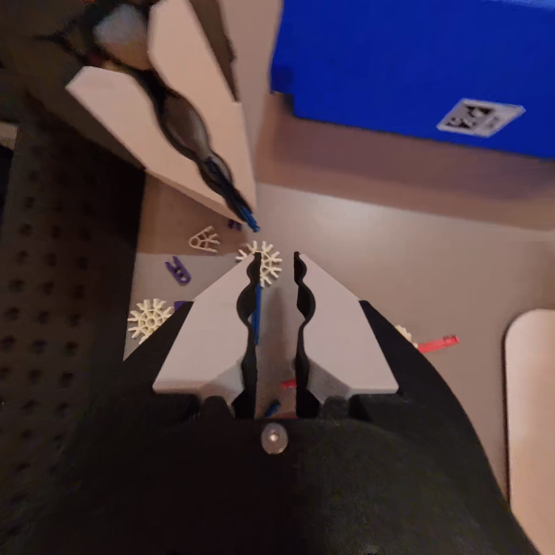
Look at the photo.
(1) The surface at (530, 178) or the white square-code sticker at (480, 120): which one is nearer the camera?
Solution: The white square-code sticker at (480, 120)
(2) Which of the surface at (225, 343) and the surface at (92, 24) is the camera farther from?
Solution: The surface at (92, 24)
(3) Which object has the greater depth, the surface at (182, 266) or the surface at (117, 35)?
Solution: The surface at (182, 266)
